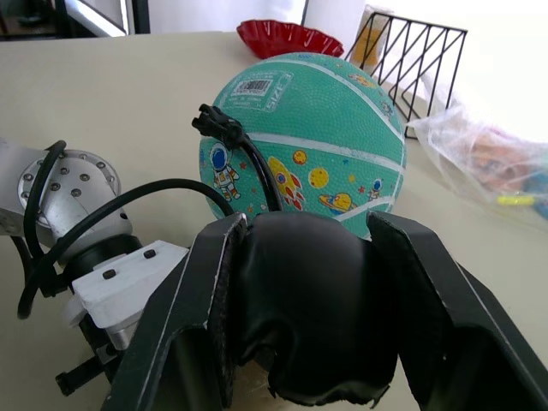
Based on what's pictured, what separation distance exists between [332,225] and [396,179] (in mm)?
179

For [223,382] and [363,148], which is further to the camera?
[363,148]

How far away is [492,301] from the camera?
61 mm

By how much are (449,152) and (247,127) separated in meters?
0.382

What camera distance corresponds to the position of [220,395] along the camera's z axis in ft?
0.214

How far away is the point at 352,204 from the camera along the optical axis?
22.8cm

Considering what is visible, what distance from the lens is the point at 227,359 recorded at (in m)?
0.067

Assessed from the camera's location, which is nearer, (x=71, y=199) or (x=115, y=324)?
(x=115, y=324)

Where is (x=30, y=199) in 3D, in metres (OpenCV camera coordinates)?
(-0.143, -0.002, 0.193)

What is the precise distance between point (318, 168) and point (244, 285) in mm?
151

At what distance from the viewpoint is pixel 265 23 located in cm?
82.7

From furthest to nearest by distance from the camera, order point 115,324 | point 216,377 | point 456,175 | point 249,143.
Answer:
point 456,175 > point 249,143 > point 115,324 > point 216,377

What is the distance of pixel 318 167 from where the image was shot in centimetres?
21.4

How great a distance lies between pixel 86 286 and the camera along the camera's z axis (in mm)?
155

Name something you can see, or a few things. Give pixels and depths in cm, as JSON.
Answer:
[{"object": "black handle", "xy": [307, 308], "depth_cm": 6.7}]

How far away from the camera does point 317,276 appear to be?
0.071 meters

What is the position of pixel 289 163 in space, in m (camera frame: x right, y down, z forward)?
(0.009, -0.025, 0.213)

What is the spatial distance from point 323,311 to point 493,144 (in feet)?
1.893
